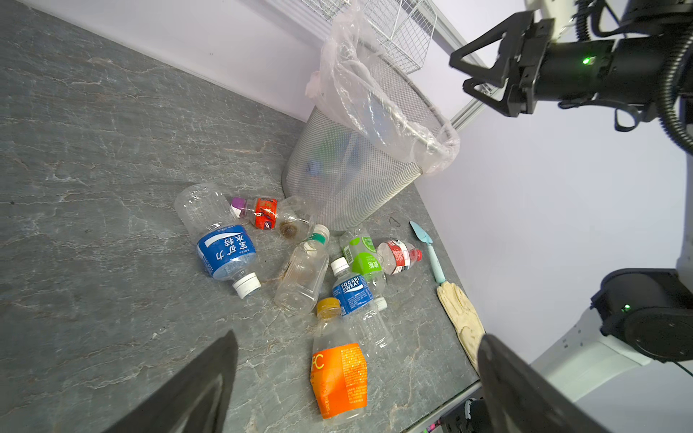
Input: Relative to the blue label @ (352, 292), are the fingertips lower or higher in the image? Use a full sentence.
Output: The fingertips are lower in the image.
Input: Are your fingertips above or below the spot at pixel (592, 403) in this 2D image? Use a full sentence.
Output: The fingertips appear above the spot at pixel (592, 403) in the 2D image.
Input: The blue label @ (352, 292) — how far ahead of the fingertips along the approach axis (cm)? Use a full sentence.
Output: Looking down the gripper's axis, the fingertips are behind the blue label @ (352, 292) by 26.5 centimetres.
